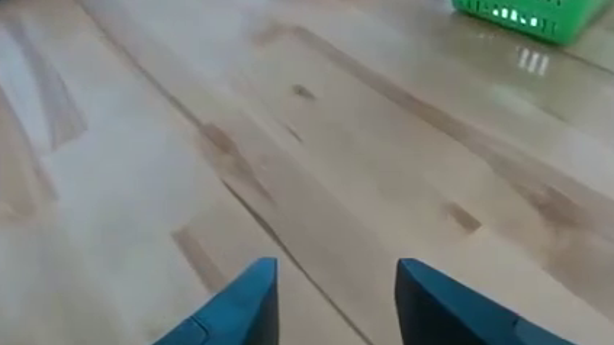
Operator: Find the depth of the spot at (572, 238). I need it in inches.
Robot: Its depth is about 9 inches.
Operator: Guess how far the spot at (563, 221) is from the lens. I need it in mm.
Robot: It's 238 millimeters away.
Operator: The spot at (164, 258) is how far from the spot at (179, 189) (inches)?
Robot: My estimate is 2 inches.
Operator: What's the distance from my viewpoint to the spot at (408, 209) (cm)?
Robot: About 26 centimeters.
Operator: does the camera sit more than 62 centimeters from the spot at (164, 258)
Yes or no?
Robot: no
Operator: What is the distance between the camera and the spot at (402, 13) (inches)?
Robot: I'd say 15 inches.
